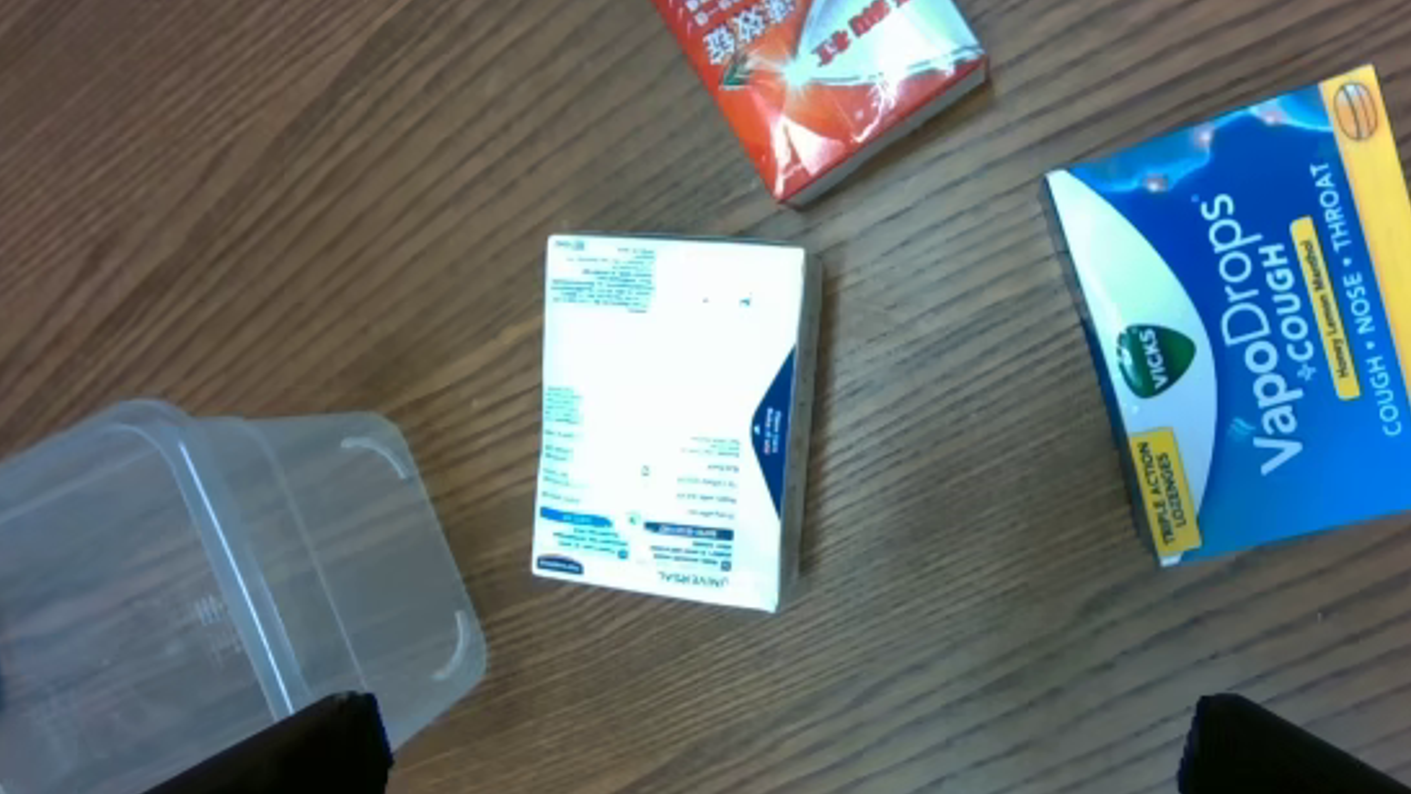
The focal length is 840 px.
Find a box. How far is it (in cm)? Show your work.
Position in the image: (1259, 306)
Opposite edges: (1208, 122), (1321, 529)
Apparent size = sqrt((1321 - 1208)**2 + (529 - 122)**2) = 422 px
Actual size ~ 11.0 cm
Depth = focal length * actual size / apparent size = 840 * 11.0 / 422 = 21.9 cm
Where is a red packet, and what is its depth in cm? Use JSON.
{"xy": [836, 53], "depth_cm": 23.4}
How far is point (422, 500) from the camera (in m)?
0.314
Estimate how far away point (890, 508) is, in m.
0.274
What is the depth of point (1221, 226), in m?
0.217
